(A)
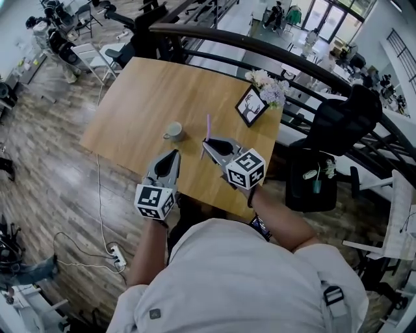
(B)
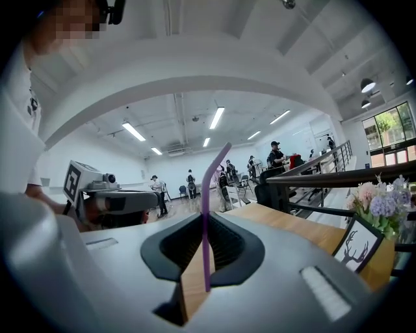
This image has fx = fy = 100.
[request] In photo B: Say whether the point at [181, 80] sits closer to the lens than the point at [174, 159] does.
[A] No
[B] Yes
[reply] [B] Yes
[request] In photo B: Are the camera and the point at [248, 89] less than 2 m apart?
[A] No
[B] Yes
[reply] [B] Yes
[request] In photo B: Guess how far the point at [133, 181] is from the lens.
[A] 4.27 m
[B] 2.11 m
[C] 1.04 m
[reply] [A] 4.27 m
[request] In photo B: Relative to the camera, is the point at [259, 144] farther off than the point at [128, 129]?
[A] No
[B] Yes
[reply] [B] Yes
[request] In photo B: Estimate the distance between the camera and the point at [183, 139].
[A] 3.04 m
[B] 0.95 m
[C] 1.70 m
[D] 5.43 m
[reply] [D] 5.43 m
